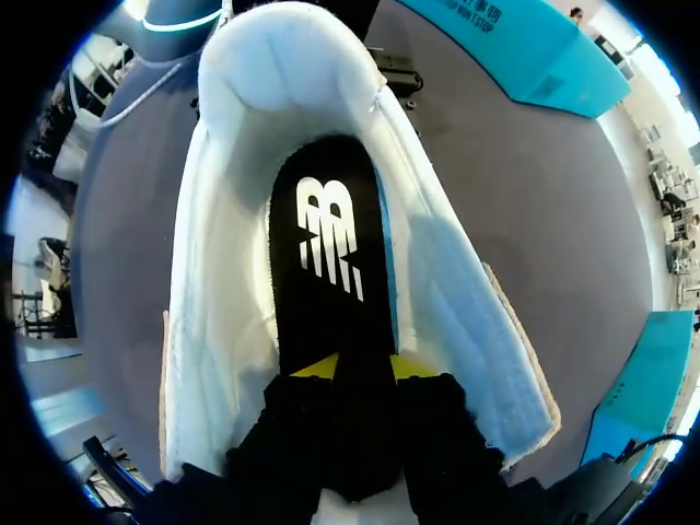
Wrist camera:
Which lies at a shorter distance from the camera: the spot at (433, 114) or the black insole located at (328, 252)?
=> black insole located at (328, 252)
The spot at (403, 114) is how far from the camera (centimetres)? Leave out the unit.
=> 5.4
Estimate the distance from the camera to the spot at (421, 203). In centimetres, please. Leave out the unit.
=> 6.3
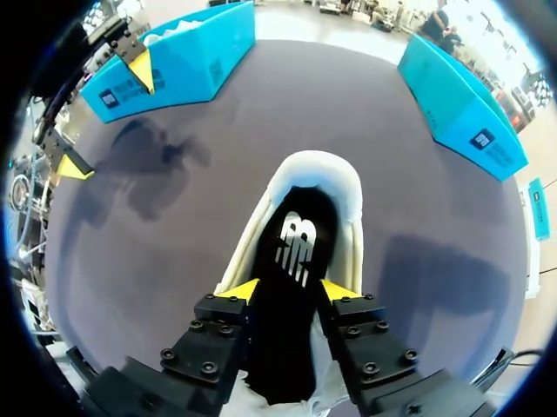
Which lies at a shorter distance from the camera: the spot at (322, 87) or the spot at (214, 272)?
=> spot at (214, 272)
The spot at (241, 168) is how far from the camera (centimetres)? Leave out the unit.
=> 20.9
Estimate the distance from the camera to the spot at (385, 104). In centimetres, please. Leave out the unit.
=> 26.4
